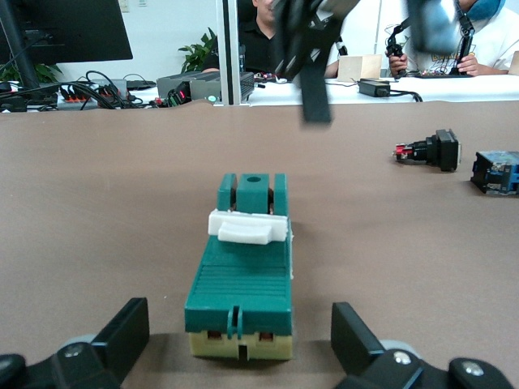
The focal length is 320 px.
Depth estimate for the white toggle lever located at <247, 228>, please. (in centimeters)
15.6
